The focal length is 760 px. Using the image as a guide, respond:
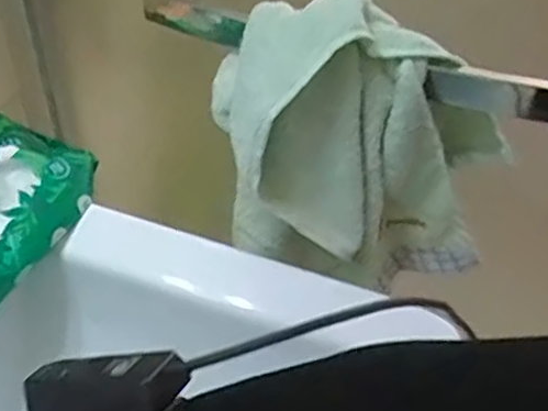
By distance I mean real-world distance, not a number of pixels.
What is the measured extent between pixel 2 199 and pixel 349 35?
31.4 cm

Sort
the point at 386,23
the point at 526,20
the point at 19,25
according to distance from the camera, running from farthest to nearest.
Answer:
1. the point at 19,25
2. the point at 526,20
3. the point at 386,23

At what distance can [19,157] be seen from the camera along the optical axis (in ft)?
2.12

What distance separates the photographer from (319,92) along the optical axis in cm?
54.1

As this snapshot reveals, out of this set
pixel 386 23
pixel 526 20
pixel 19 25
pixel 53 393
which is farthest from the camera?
pixel 19 25

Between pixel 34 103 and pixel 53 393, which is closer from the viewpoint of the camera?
pixel 53 393

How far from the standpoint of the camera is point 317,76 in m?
0.54

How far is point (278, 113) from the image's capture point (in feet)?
1.73

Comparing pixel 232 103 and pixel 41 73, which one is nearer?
pixel 232 103

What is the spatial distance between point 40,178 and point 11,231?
0.194ft

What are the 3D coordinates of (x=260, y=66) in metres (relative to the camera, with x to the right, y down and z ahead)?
(-0.010, -0.101, 0.545)

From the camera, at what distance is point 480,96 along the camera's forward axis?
1.825ft

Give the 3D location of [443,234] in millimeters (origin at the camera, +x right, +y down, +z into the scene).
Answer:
(141, 24, 632)

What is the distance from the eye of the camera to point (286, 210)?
0.58m

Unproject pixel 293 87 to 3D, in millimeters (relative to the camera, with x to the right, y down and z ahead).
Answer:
(14, -81, 518)

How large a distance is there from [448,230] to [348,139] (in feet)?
0.41

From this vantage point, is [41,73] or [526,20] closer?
[526,20]

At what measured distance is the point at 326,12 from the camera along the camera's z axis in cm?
54.0

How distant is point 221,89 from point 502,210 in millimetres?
290

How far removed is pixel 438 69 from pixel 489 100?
0.04 metres

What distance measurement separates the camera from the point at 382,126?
564mm

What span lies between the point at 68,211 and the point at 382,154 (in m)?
0.27

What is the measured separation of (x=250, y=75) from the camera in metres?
0.56
